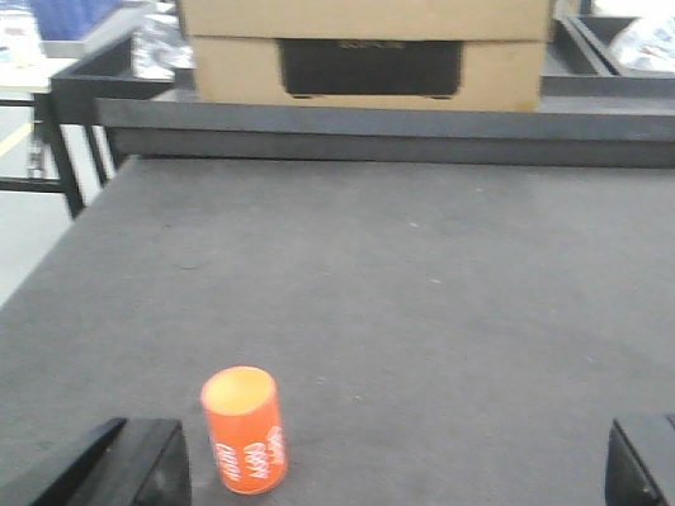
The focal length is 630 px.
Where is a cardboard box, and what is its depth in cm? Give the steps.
Position in the image: (426, 53)
Endpoints: (196, 55), (542, 55)
Size in pixels = 542 - 196 = 346 px
Actual size ≈ 45.2 cm
Distance = focal length * actual size / size in pixels = 630 * 45.2 / 346 = 82.3 cm
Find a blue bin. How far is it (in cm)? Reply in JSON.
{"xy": [66, 19], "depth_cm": 132.8}
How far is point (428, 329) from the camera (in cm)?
58.3
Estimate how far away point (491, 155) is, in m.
0.87
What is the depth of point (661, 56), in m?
1.50
